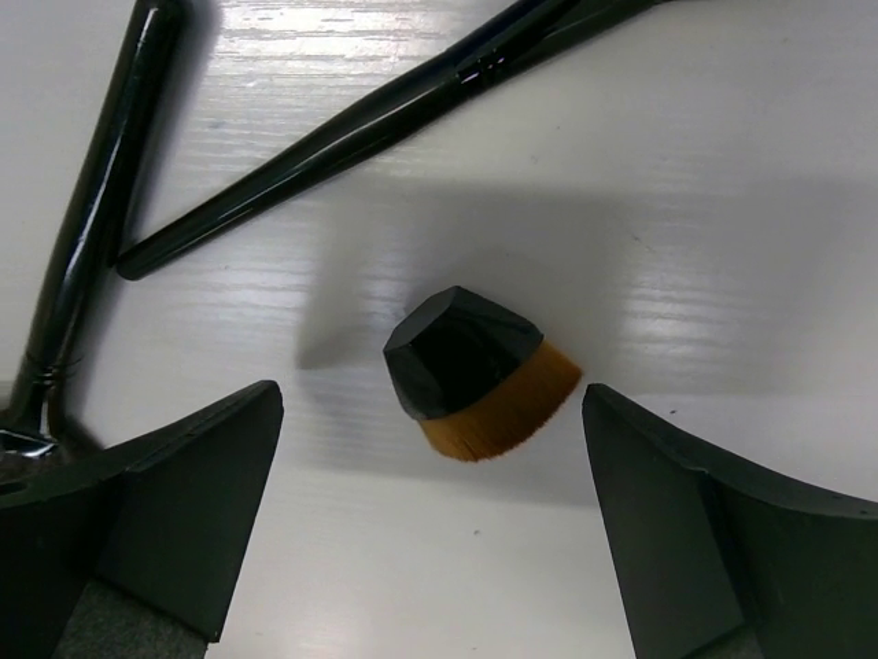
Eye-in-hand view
Q: Does the stubby orange-brown brush fit in 3.3 inches of space side to side? Answer in JSON.
A: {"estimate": true}
Q: How far into the scene is the stubby orange-brown brush, counting from the camera (inches)? A rough figure will do. Answer in JSON.
A: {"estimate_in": 5}
